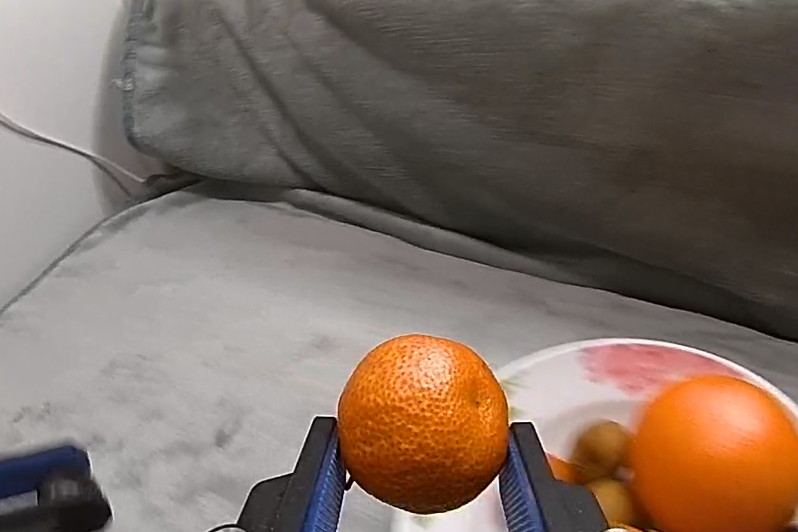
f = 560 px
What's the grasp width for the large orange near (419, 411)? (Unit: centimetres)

I'd put it at 3.4 centimetres.

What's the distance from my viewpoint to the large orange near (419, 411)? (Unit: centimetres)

It's 10.3 centimetres away.

